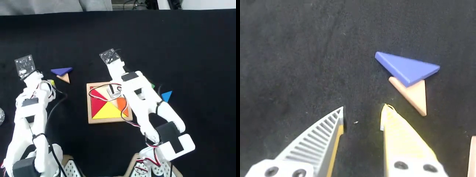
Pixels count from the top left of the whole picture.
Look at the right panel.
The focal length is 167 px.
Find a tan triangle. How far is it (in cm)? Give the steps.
Position in the image: (413, 96)
Edge pixels: (405, 98), (424, 80)
Span in pixels = √((424 − 405)² + (98 − 80)²) = 26 px
Physical span ≈ 2.7 cm
Distance = focal length × physical span ÷ span in pixels = 167 × 2.7 ÷ 26 = 17.3 cm
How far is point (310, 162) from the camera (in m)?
0.078
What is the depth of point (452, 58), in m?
0.180
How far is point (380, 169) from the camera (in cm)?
15.0
